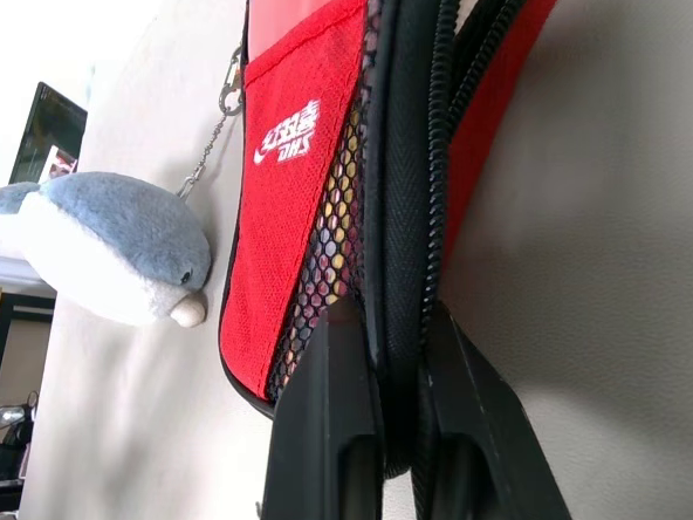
Is the camera more than 40 centimetres away from pixel (136,402)? Write 1 for yes and 0 for no.

0

In terms of depth, which comes first from the camera: pixel (334,8) or pixel (434,170)?

pixel (434,170)

Would you say pixel (515,265) lies more than 20 centimetres from where the camera is? Write 1 for yes and 0 for no.

0

Looking at this photo, is pixel (248,102) or pixel (601,16) farther from where the picture was taken?

pixel (248,102)

In this photo, does pixel (574,121) lie less than 20 centimetres from the point the shot was taken from? Write 1 for yes and 0 for no.

1

